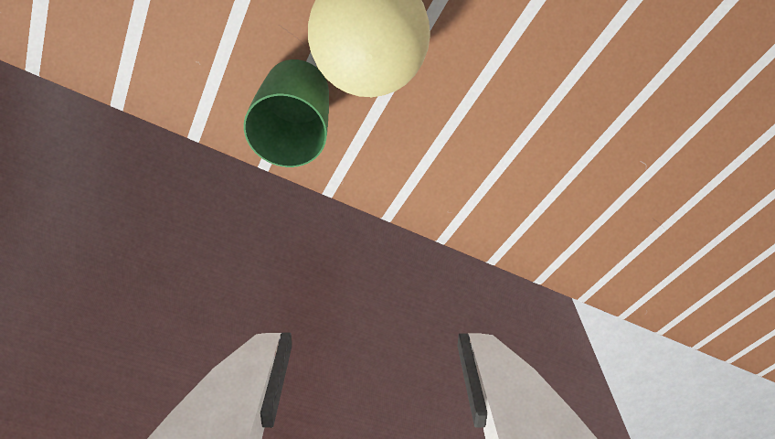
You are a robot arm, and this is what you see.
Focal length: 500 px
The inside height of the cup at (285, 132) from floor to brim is 5.0 cm.
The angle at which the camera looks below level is 52 degrees.
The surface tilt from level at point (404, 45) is 35 degrees.
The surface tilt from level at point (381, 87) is 39 degrees.
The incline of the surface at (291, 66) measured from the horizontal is 86 degrees.
